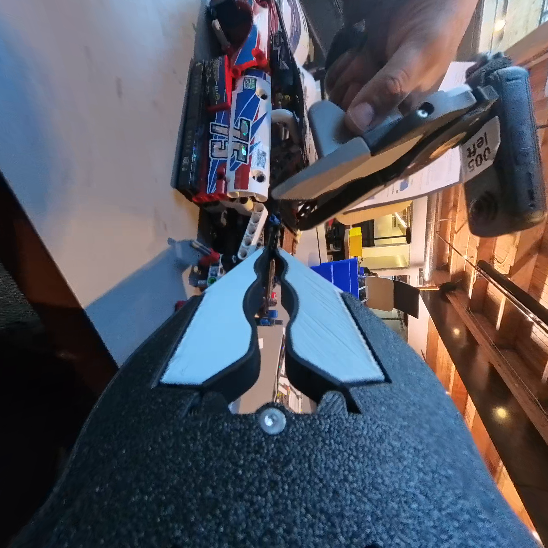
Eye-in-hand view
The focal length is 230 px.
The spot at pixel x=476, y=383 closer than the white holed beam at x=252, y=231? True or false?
false
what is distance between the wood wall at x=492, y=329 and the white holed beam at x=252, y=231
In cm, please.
Roughly 662.9 cm.
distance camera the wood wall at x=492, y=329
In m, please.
4.799 m.
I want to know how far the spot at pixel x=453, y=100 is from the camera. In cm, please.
13.6 cm or so.
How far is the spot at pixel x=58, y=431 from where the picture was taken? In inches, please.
Looks like 3.3 in.
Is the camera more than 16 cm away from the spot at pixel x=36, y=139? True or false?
false
